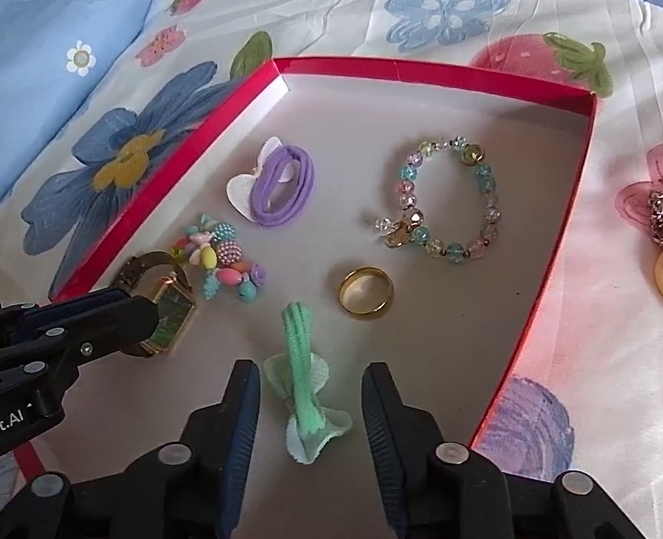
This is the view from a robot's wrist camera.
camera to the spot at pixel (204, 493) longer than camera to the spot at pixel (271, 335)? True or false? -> false
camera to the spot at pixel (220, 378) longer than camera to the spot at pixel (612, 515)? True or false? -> true
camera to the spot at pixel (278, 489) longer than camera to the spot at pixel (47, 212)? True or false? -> false
